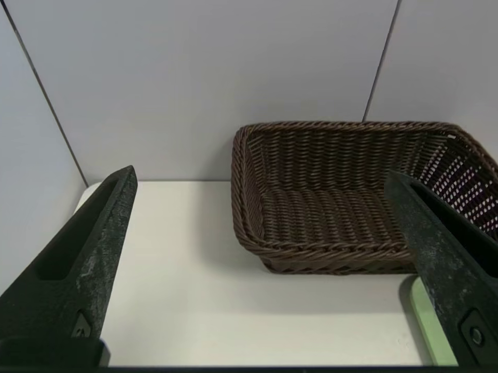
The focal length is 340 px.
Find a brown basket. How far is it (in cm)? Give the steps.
Location: (316, 224)
Opposite edges: (386, 123), (387, 272)
Apparent size = √((387 − 386)² + (272 − 123)²) = 149 px
Real size ≈ 18.7 cm
Distance = focal length × real size / apparent size = 340 × 18.7 / 149 = 42.7 cm
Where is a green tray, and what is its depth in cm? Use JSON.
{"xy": [443, 356], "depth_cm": 32.6}
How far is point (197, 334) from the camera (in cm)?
35.1
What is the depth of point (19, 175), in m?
0.366
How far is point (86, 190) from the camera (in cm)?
50.6
